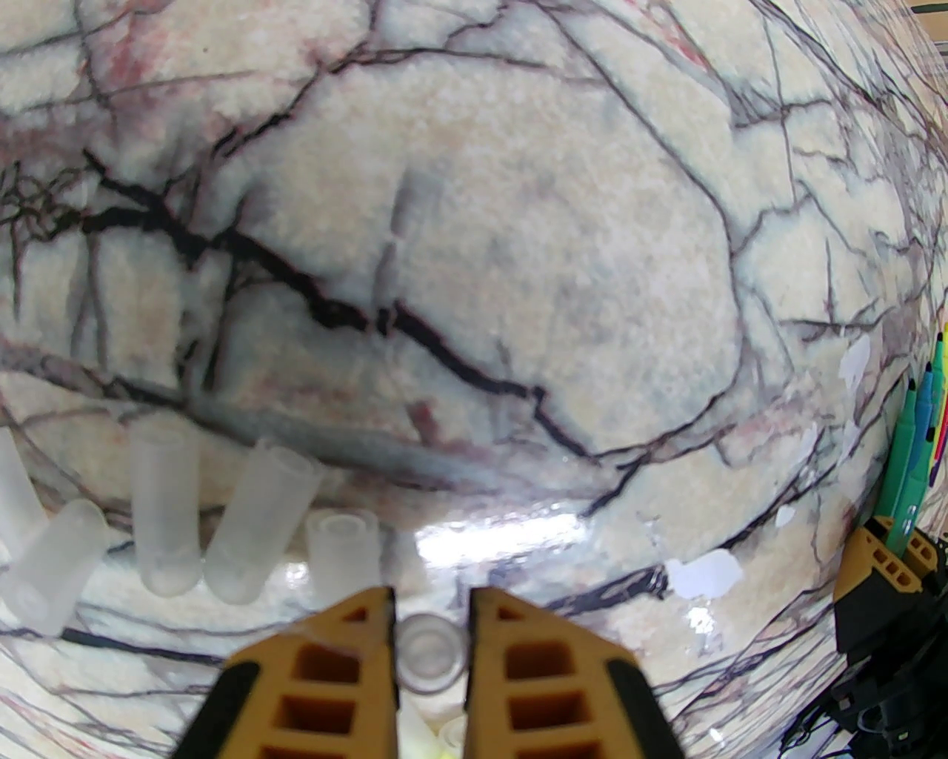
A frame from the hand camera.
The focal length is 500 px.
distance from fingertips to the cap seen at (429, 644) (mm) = 19
